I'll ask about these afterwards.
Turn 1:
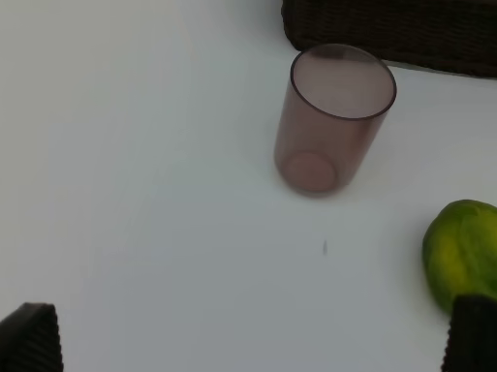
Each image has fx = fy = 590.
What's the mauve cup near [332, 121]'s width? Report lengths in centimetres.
6.6
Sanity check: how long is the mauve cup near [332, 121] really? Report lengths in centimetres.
10.8
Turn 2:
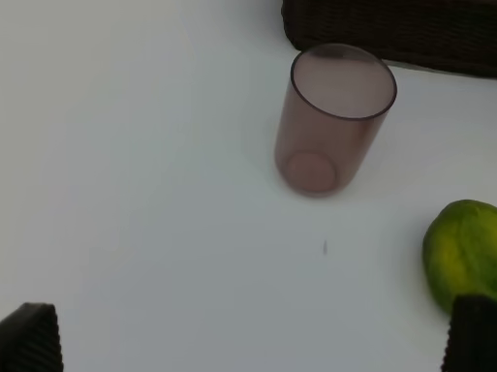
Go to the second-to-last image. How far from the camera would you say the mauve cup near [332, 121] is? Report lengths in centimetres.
35.5
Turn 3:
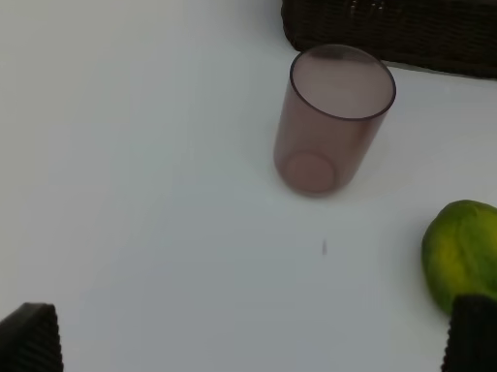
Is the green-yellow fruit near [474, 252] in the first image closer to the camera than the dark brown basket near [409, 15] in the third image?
yes
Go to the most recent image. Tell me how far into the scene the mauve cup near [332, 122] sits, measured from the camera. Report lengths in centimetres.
35.6
